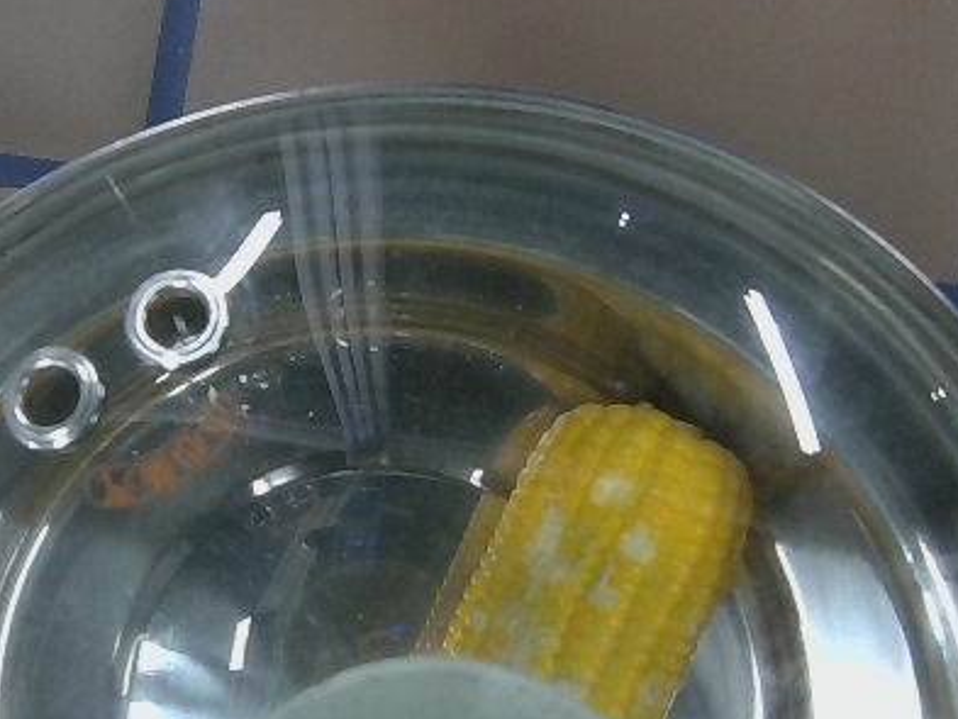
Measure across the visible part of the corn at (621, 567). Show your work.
True size ≈ 4.8 cm
Edge pixels: (503, 510), (712, 612)
Size in pixels = √((712 - 503)² + (612 - 510)²) = 233 px
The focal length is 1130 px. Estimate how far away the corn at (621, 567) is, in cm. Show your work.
Depth = focal length × true size / size in pixels = 1130 × 4.8 / 233 = 23.3 cm
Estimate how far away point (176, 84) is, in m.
0.324
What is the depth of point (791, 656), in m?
0.241
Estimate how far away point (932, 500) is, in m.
0.202
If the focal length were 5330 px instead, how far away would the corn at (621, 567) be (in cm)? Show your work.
Depth = focal length × true size / size in pixels = 5330 × 4.8 / 233 = 109.8 cm
